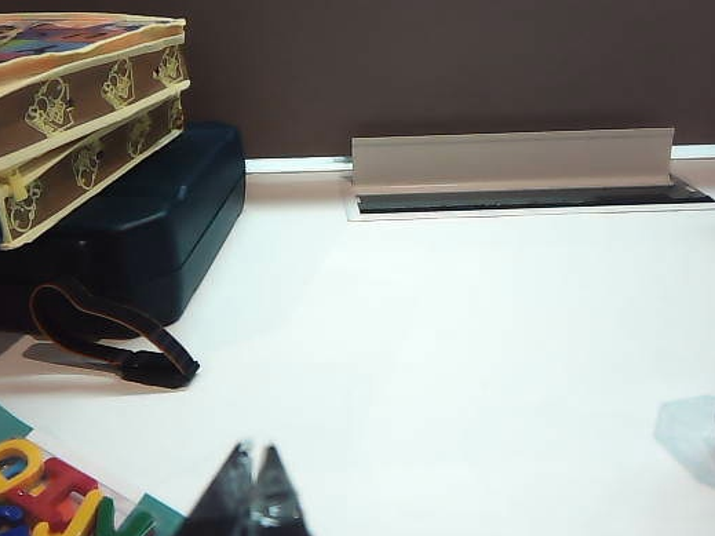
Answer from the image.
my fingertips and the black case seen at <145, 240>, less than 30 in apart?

Yes.

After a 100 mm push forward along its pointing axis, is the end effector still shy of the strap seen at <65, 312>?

Yes.

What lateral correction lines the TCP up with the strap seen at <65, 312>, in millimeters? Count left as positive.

162

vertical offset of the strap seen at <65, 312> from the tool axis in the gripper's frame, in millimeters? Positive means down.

181

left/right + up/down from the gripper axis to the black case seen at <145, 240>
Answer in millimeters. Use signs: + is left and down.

(109, 139)

